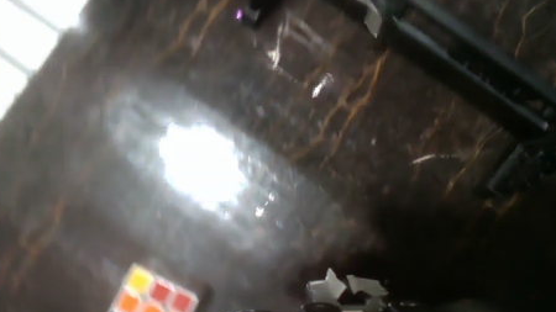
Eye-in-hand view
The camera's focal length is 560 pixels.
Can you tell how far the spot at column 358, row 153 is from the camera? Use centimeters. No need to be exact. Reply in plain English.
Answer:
From where the picture was taken, the spot at column 358, row 153 is about 48 cm away.
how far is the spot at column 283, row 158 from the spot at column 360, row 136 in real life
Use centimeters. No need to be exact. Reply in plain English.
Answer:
As the crow flies, the spot at column 360, row 136 to the spot at column 283, row 158 is 7 cm.
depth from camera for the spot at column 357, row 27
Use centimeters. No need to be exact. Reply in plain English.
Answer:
The spot at column 357, row 27 appears at a camera distance of 48 cm.
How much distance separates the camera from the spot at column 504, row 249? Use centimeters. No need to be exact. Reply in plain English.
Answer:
The depth of the spot at column 504, row 249 is 47 cm.
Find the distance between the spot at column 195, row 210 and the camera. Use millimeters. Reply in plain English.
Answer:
From where the picture was taken, the spot at column 195, row 210 is about 471 mm away.
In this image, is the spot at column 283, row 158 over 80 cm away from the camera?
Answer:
No.
